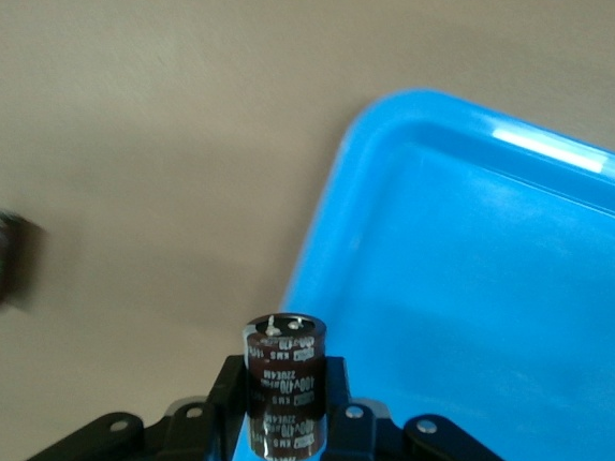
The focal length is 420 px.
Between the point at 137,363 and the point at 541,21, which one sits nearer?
the point at 541,21

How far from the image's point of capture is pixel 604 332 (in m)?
0.226

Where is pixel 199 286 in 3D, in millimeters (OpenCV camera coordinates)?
(-68, 35, 261)

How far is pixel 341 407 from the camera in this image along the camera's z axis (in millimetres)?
119

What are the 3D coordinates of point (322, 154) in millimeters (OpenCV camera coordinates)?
(8, -43, 236)

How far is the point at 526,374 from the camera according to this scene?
0.775 feet

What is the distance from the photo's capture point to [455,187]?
8.88 inches

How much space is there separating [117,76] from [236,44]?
7.5 cm

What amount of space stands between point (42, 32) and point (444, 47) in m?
0.234

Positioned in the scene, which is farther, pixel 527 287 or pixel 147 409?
pixel 147 409

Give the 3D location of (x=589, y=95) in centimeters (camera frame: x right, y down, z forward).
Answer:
(14.5, -6.9, 21.1)

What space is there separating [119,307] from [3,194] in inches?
4.17

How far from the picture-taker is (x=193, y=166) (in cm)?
24.9

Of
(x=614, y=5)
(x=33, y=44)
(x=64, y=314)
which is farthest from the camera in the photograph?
(x=64, y=314)

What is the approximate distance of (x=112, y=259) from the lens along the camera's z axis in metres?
0.268

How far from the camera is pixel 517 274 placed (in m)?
0.228

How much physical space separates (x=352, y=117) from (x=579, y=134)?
118 mm

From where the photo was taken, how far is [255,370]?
0.140 meters

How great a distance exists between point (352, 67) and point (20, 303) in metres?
0.268

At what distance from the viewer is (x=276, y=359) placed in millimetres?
137

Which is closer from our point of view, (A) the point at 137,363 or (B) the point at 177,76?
(B) the point at 177,76

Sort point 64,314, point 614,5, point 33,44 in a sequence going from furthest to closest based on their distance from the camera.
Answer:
point 64,314
point 33,44
point 614,5

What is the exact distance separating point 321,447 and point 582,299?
0.559 ft
